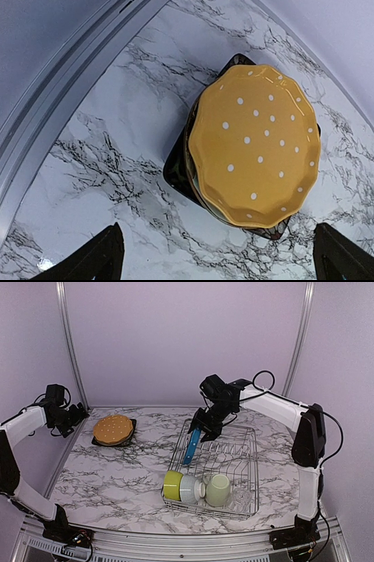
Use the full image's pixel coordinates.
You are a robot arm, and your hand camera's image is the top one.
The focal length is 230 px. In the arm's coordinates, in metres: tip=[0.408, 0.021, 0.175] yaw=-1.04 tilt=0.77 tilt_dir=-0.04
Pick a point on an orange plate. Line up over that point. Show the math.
Orange plate: pixel (256, 144)
Going straight down, the gripper lands at: (148, 197)
Error right in the image ≈ 0.119 m
Error up in the image ≈ 0.060 m
Image right, in the arm's axes = (cos(yaw), sin(yaw)) = (cos(-1.04), sin(-1.04)) = (0.506, -0.862)
Image up, in the arm's axes = (-sin(yaw), cos(yaw)) = (0.862, 0.506)
Move = error right · image right + error up · image up = 0.119 · (0.506, -0.862) + 0.060 · (0.862, 0.506) = (0.112, -0.072) m
Target = tip + move = (0.408, 0.021) + (0.112, -0.072) = (0.520, -0.051) m
Distance to move = √(0.112² + (-0.072)²) = 0.133 m
Lined up to begin with (within 0.02 m)? 0.133 ≥ 0.02, so no
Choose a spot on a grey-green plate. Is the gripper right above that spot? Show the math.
Grey-green plate: pixel (196, 188)
Going straight down, the gripper lands at: (148, 197)
Error right in the image ≈ 0.043 m
Error up in the image ≈ 0.013 m
Image right, in the arm's axes = (cos(yaw), sin(yaw)) = (cos(-1.04), sin(-1.04)) = (0.506, -0.862)
Image up, in the arm's axes = (-sin(yaw), cos(yaw)) = (0.862, 0.506)
Move = error right · image right + error up · image up = 0.043 · (0.506, -0.862) + 0.013 · (0.862, 0.506) = (0.033, -0.030) m
Target = tip + move = (0.408, 0.021) + (0.033, -0.030) = (0.441, -0.009) m
Distance to move = √(0.033² + (-0.030)²) = 0.045 m
Lined up (within 0.02 m)? 0.045 ≥ 0.02, so no
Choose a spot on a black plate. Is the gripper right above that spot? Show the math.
Black plate: pixel (176, 169)
Going straight down, the gripper lands at: (148, 197)
Error right in the image ≈ 0.027 m
Error up in the image ≈ 0.032 m
Image right, in the arm's axes = (cos(yaw), sin(yaw)) = (cos(-1.04), sin(-1.04)) = (0.506, -0.862)
Image up, in the arm's axes = (-sin(yaw), cos(yaw)) = (0.862, 0.506)
Move = error right · image right + error up · image up = 0.027 · (0.506, -0.862) + 0.032 · (0.862, 0.506) = (0.041, -0.007) m
Target = tip + move = (0.408, 0.021) + (0.041, -0.007) = (0.449, 0.014) m
Distance to move = √(0.041² + (-0.007)²) = 0.042 m
Lined up (within 0.02 m)? 0.042 ≥ 0.02, so no
